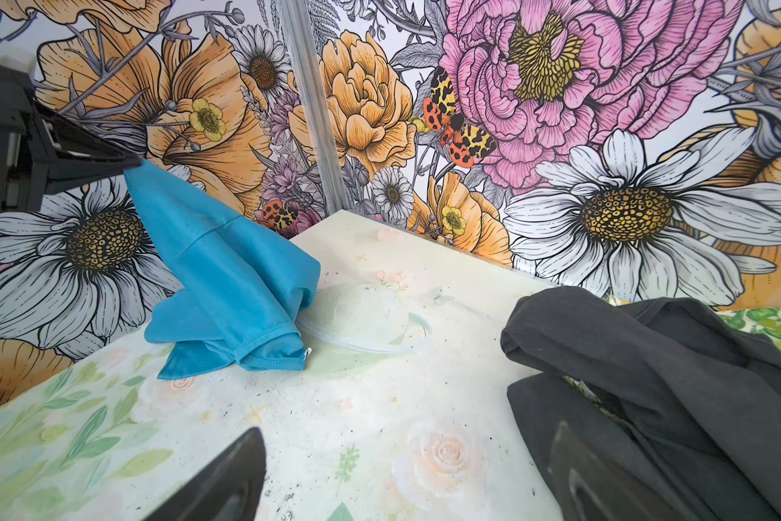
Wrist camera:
Need to know: does aligning with the paler sky-blue cloth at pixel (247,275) require a leftward move of the jaws?
=> yes
My fingers vs the black garment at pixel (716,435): how far apart, left to right? Use a full sentence.
=> The lateral shift required before the jaws line up with the black garment is 22.0 centimetres right.
How far does the hand have to reach forward to get level with the black garment? Use a full sentence.
=> Moving straight along its axis, the tool tip reaches the level of the black garment after 7.2 centimetres.
Checking: how far is the paler sky-blue cloth from my camera right now? Use a full sentence.
=> Measured from the camera, the paler sky-blue cloth is 34.8 centimetres away.
